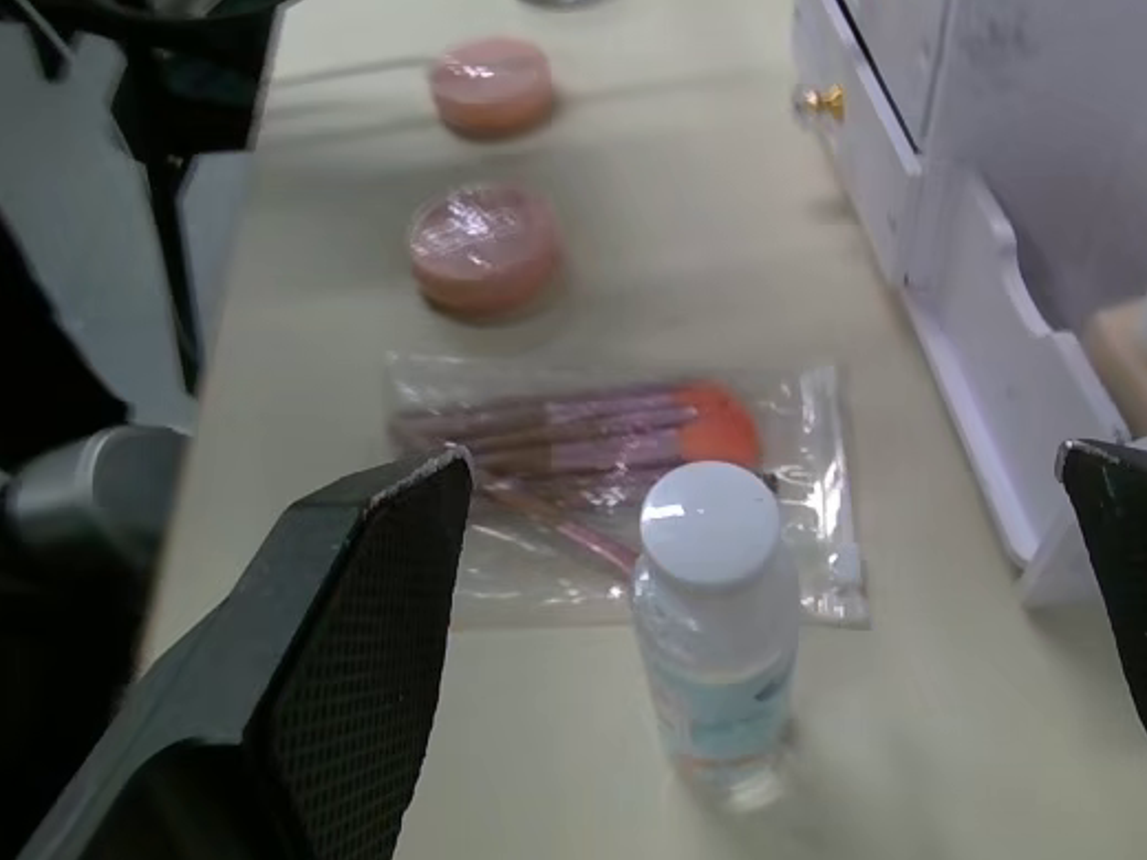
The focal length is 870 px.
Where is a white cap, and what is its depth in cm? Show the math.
Pixel: (709, 523)
Endpoints: (640, 525), (779, 525)
Apparent size = 779 - 640 = 139 px
Actual size ≈ 2.3 cm
Distance from the camera = focal length · actual size / apparent size = 870 · 2.3 / 139 = 14.4 cm
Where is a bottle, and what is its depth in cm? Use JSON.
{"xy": [715, 576], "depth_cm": 13.7}
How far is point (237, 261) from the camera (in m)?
0.321
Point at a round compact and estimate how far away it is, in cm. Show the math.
Pixel: (484, 245)
Endpoints: (413, 261), (558, 243)
Apparent size = √((558 - 413)² + (261 - 243)²) = 146 px
Actual size ≈ 5.0 cm
Distance from the camera = focal length · actual size / apparent size = 870 · 5.0 / 146 = 29.8 cm
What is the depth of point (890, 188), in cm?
26.9
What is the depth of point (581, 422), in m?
0.257
